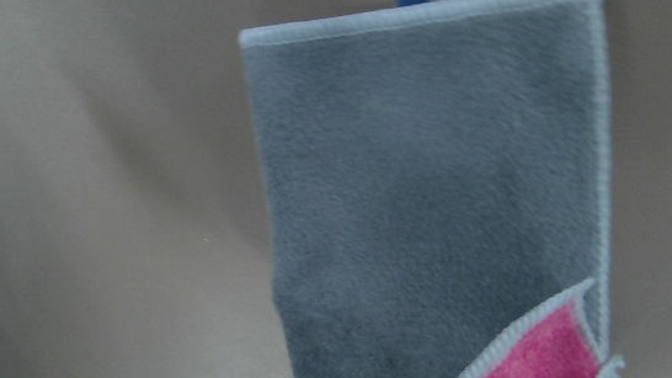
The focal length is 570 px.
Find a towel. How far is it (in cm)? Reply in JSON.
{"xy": [432, 137], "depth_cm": 20.6}
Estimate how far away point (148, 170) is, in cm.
25.5
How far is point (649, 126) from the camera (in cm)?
17.8
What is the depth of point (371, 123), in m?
0.214
